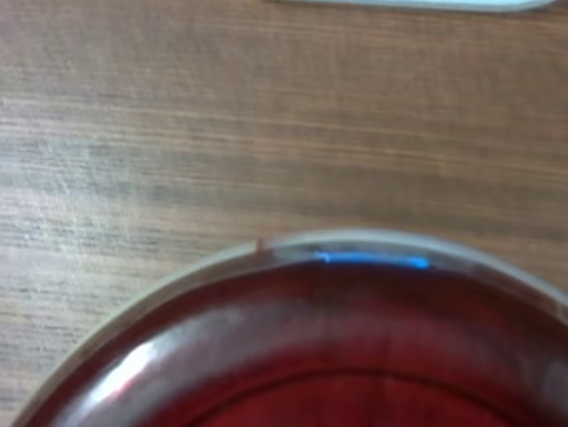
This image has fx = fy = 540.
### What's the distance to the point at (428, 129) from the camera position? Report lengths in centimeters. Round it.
13

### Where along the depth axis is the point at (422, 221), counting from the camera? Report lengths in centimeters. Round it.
13

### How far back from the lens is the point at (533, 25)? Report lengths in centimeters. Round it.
13

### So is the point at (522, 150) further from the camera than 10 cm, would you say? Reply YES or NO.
YES

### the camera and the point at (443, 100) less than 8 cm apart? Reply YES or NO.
NO

